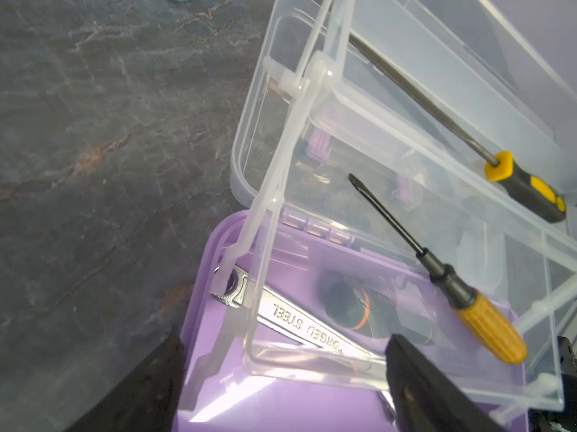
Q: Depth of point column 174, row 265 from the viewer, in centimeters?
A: 16.5 cm
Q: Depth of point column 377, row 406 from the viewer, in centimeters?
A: 21.7 cm
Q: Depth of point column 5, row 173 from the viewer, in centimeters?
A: 13.2 cm
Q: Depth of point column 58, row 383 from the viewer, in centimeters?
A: 12.9 cm
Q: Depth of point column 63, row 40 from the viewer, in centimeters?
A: 15.6 cm
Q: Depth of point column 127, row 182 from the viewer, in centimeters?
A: 16.0 cm
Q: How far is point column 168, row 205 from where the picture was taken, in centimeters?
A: 16.9 cm
